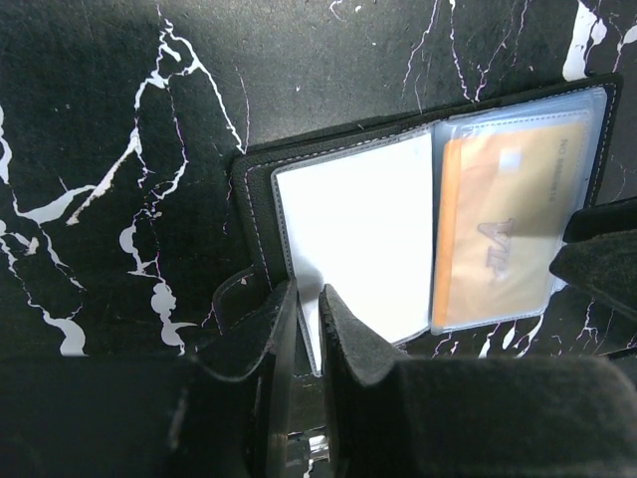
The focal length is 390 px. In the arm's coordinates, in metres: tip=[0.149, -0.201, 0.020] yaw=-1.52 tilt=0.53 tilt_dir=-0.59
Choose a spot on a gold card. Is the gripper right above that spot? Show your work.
Gold card: at (512, 183)
Where the gripper would land: (304, 288)
Gap right in the picture ≈ 0.084 m
Gap up in the picture ≈ 0.036 m
Picture right, in the arm's axes = (cos(yaw), sin(yaw)) = (cos(-1.52), sin(-1.52)) = (0.051, -0.999)
Picture up, in the arm's axes = (-sin(yaw), cos(yaw)) = (0.999, 0.051)
Move = gap right × picture right + gap up × picture up = 0.084 × (0.051, -0.999) + 0.036 × (0.999, 0.051) = (0.040, -0.082) m
New position = tip + move = (0.149, -0.201) + (0.040, -0.082) = (0.189, -0.283) m
Length of the move = √(0.040² + (-0.082)²) = 0.091 m
Lined up (within 0.02 m)? 0.091 ≥ 0.02, so no
